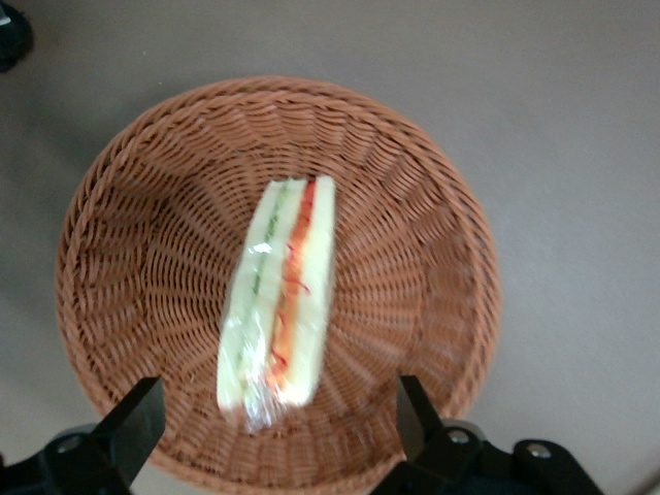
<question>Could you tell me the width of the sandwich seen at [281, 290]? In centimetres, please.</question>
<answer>5.5 centimetres wide.</answer>
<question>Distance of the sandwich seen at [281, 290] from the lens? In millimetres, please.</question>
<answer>Depth: 219 millimetres.</answer>
